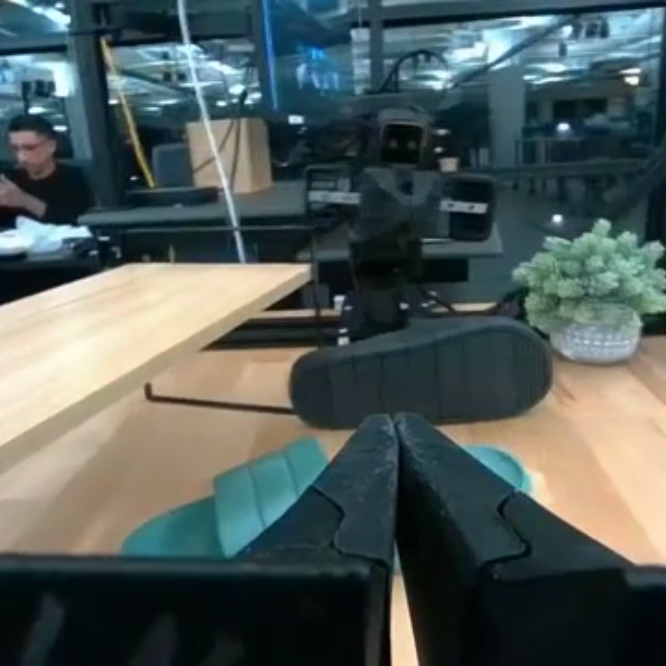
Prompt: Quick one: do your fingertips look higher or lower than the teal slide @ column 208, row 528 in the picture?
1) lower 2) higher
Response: 2

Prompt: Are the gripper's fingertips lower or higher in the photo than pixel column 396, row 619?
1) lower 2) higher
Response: 2

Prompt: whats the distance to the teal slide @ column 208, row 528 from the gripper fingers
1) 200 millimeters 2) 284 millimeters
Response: 2

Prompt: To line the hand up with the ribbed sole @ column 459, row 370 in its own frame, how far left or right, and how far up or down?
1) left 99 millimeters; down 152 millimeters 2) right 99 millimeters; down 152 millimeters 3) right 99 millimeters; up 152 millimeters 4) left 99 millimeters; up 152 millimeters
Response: 2

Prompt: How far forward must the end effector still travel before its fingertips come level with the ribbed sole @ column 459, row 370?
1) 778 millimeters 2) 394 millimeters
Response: 2

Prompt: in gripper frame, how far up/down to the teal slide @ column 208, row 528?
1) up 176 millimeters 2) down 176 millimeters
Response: 2

